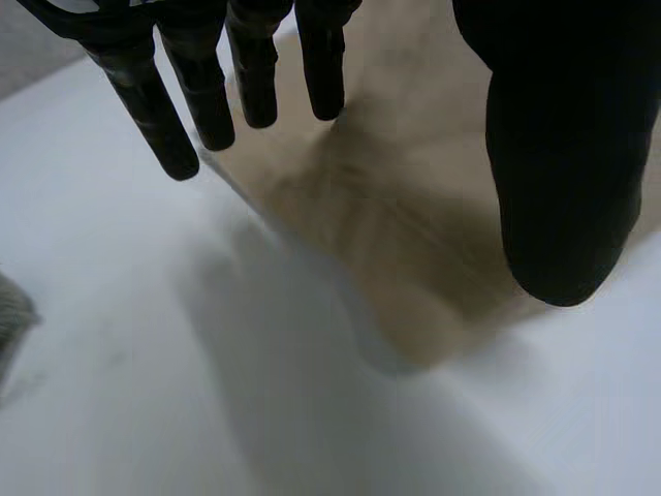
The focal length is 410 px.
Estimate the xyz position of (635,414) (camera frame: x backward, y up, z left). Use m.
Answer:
(-0.135, -0.055, -0.102)

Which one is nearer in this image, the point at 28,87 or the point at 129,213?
the point at 129,213

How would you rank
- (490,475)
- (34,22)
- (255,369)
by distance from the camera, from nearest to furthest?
(490,475) < (255,369) < (34,22)

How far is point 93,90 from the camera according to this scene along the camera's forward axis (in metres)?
0.458

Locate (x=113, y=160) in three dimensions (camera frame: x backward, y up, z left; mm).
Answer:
(-315, 71, 171)

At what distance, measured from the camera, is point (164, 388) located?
170 mm

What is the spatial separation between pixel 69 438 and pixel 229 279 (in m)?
0.092

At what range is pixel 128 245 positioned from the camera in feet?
0.767

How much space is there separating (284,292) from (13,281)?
175mm

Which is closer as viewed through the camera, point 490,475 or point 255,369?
point 490,475

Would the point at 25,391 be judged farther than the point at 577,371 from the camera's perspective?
Yes

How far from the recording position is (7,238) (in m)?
0.277

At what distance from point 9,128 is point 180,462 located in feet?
1.567

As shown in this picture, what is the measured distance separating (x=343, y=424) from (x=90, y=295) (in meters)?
0.154

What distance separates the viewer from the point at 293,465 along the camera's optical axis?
0.142 meters

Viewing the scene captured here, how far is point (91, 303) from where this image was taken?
0.210 meters

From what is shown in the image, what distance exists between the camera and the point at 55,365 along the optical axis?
18.8 cm

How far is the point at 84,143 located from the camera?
0.355 meters

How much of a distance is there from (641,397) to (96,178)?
1.126 feet

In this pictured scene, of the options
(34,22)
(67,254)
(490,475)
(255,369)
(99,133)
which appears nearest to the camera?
(490,475)

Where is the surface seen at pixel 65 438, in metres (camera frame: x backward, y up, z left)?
(-0.165, -0.077, 0.109)

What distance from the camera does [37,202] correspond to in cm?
30.2

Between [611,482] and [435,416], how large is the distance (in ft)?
0.177
